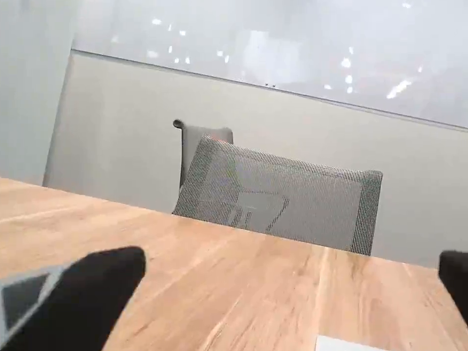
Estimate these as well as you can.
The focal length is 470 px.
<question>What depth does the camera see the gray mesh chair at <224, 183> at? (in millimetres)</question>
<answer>1110 millimeters</answer>
